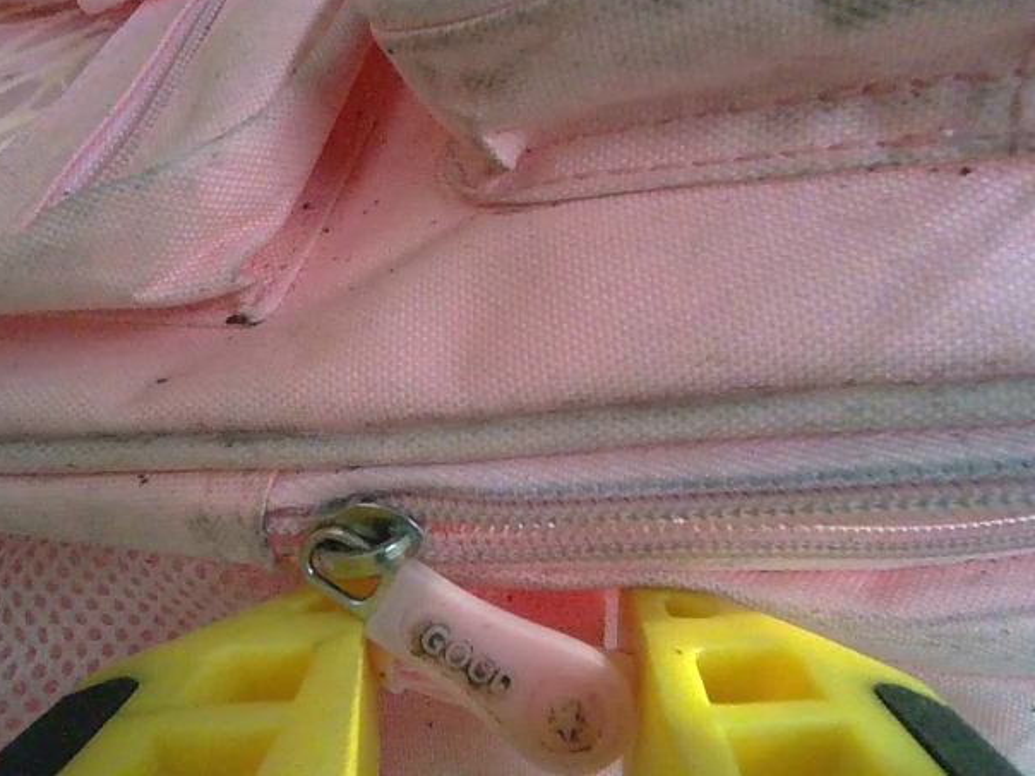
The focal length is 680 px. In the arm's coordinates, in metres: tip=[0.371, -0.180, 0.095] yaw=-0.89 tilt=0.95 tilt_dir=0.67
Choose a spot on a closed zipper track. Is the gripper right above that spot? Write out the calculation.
Closed zipper track: pixel (710, 526)
Going straight down, the gripper lands at: (493, 615)
Gap right in the picture ~ 0.022 m
Gap up in the picture ~ 0.005 m
Picture right, in the arm's axes = (cos(yaw), sin(yaw)) = (cos(-0.89), sin(-0.89)) = (0.629, -0.777)
Picture up, in the arm's axes = (-sin(yaw), cos(yaw)) = (0.777, 0.629)
Move = gap right * picture right + gap up * picture up = 0.022 * (0.629, -0.777) + 0.005 * (0.777, 0.629) = (0.018, -0.014) m
Goal = tip + move = (0.371, -0.180) + (0.018, -0.014) = (0.389, -0.194) m
Length of the move = sqrt(0.018**2 + (-0.014)**2) = 0.023 m
Lined up (within 0.02 m)? 0.023 >= 0.02, so no
